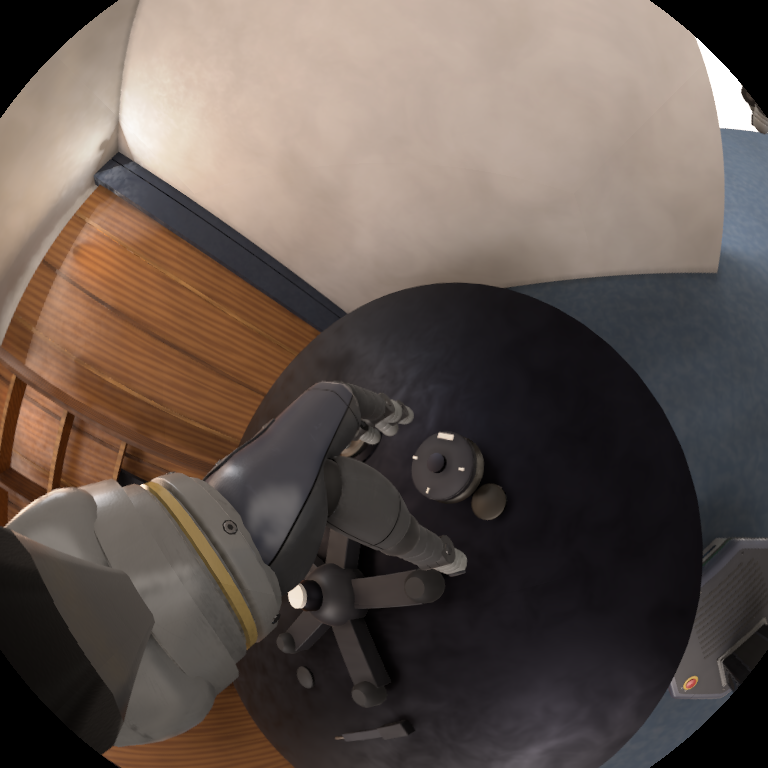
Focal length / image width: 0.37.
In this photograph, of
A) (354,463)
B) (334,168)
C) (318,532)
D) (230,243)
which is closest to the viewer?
(318,532)

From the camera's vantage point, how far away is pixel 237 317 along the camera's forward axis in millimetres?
1877

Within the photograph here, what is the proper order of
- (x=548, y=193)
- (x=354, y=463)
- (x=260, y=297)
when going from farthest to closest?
(x=260, y=297) > (x=548, y=193) > (x=354, y=463)

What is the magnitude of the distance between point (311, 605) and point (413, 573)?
179 millimetres

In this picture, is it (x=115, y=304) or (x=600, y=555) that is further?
(x=115, y=304)

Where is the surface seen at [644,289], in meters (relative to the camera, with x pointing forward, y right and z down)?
(0.877, 1.243, -0.451)

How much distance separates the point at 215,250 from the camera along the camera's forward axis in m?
1.650

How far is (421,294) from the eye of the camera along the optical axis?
0.658 metres

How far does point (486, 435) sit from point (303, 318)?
2.120 metres

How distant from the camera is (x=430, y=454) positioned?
39.3 centimetres

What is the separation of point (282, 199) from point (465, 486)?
1.753 metres

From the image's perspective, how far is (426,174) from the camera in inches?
39.05

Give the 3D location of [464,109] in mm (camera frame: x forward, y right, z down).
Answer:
(640, 291, -993)

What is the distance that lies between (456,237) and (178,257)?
188.6cm

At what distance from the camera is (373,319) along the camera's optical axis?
2.439 ft

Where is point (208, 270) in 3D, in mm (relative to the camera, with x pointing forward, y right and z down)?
(1691, -1304, -843)

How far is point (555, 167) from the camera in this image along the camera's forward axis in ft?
2.335

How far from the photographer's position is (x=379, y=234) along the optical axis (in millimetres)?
1460

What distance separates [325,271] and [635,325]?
2001 millimetres

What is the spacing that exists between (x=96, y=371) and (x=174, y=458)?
0.839 meters

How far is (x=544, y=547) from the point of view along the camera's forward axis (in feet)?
0.855

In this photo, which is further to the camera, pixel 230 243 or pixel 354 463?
pixel 230 243

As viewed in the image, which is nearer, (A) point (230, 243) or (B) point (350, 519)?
(B) point (350, 519)
